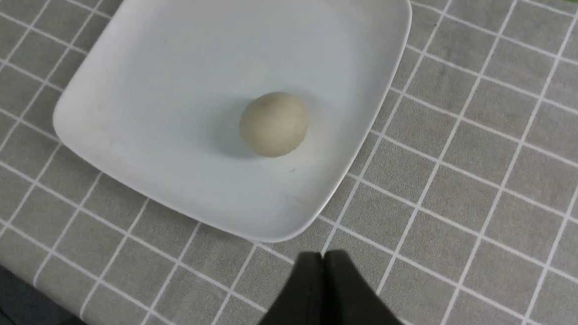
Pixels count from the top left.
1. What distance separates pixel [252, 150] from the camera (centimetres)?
It's about 33 centimetres away.
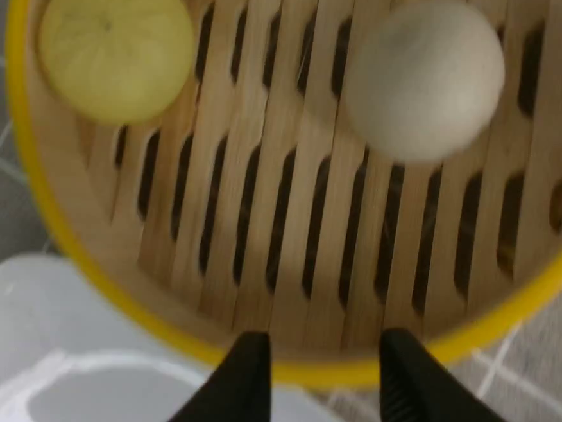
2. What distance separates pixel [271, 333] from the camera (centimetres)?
It's about 22 centimetres away.
